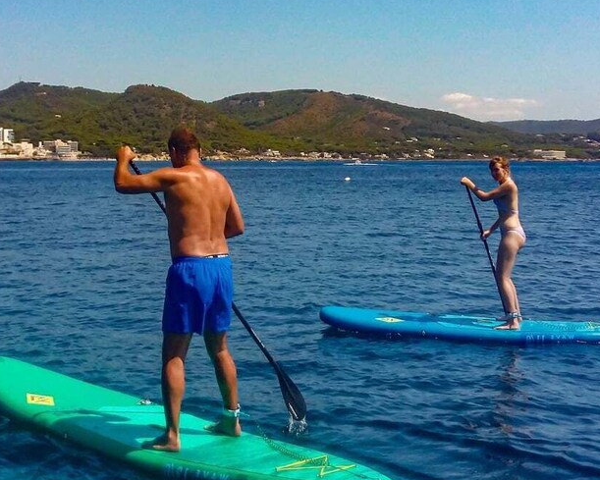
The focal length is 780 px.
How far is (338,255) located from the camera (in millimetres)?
23848

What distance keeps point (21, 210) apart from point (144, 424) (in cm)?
3843

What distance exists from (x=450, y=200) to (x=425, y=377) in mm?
48957

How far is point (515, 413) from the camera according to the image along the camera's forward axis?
900 centimetres

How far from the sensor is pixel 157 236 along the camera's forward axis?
3061 cm

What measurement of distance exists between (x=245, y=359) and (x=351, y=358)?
1541 millimetres

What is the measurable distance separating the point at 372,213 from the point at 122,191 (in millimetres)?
37808

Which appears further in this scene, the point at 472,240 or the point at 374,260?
the point at 472,240

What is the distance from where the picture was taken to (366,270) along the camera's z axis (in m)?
20.6

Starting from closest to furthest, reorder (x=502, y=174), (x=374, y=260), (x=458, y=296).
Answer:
1. (x=502, y=174)
2. (x=458, y=296)
3. (x=374, y=260)

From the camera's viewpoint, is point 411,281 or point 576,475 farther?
point 411,281

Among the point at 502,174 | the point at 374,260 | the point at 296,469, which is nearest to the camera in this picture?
the point at 296,469

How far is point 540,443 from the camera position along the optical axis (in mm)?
8094

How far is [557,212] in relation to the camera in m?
44.3

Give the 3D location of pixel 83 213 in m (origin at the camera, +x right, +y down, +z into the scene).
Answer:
(-11.51, -1.41, 41.55)

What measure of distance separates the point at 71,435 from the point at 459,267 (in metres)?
14.9

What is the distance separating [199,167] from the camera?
270 inches

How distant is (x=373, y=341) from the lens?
12372 millimetres

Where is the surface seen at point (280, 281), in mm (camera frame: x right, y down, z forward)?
(-471, 991, 18663)

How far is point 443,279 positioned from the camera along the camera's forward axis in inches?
746

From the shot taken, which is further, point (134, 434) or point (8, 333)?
point (8, 333)

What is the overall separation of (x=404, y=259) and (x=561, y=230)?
1272 cm

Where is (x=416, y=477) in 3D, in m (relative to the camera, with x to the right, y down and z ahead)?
(1.09, 2.21, 7.23)
